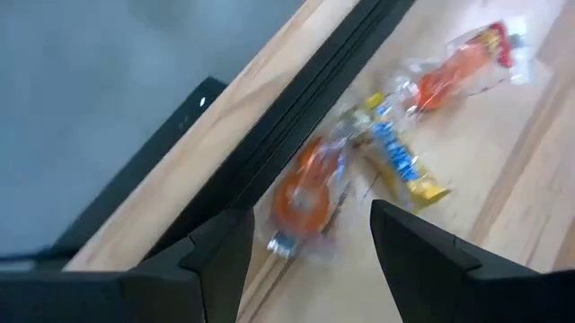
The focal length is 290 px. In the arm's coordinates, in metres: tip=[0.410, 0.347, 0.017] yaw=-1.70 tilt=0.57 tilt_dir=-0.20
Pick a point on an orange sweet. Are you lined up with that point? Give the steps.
Orange sweet: pixel (305, 187)
Spot straight below the gripper: (311, 216)
Error right in the picture ≈ -0.003 m
Error up in the picture ≈ 0.012 m
Picture right, in the arm's axes = (cos(yaw), sin(yaw)) = (cos(-1.70), sin(-1.70)) = (-0.129, -0.992)
Picture up, in the arm's axes = (-sin(yaw), cos(yaw)) = (0.992, -0.129)
Move = error right * picture right + error up * picture up = -0.003 * (-0.129, -0.992) + 0.012 * (0.992, -0.129) = (0.012, 0.001) m
Target = tip + move = (0.410, 0.347) + (0.012, 0.001) = (0.422, 0.348) m
Distance to move = sqrt(0.012^2 + 0.001^2) = 0.012 m
Lined up (within 0.02 m)? 0.012 < 0.02, so yes
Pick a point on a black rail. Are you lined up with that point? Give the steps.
Black rail: pixel (296, 107)
Spot straight below the gripper: (311, 216)
Error right in the picture ≈ -0.006 m
Error up in the picture ≈ 0.046 m
Picture right, in the arm's axes = (cos(yaw), sin(yaw)) = (cos(-1.70), sin(-1.70)) = (-0.129, -0.992)
Picture up, in the arm's axes = (-sin(yaw), cos(yaw)) = (0.992, -0.129)
Move = error right * picture right + error up * picture up = -0.006 * (-0.129, -0.992) + 0.046 * (0.992, -0.129) = (0.046, 0.000) m
Target = tip + move = (0.410, 0.347) + (0.046, 0.000) = (0.456, 0.347) m
Distance to move = sqrt(0.046^2 + 0.000^2) = 0.046 m
Lined up (within 0.02 m)? 0.046 >= 0.02, so no
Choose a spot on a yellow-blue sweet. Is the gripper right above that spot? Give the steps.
Yellow-blue sweet: pixel (401, 161)
Spot straight below the gripper: (311, 216)
Error right in the picture ≈ 0.037 m
Error up in the picture ≈ 0.021 m
Picture right, in the arm's axes = (cos(yaw), sin(yaw)) = (cos(-1.70), sin(-1.70)) = (-0.129, -0.992)
Picture up, in the arm's axes = (-sin(yaw), cos(yaw)) = (0.992, -0.129)
Move = error right * picture right + error up * picture up = 0.037 * (-0.129, -0.992) + 0.021 * (0.992, -0.129) = (0.016, -0.039) m
Target = tip + move = (0.410, 0.347) + (0.016, -0.039) = (0.426, 0.308) m
Distance to move = sqrt(0.016^2 + (-0.039)^2) = 0.042 m
Lined up (within 0.02 m)? 0.042 >= 0.02, so no
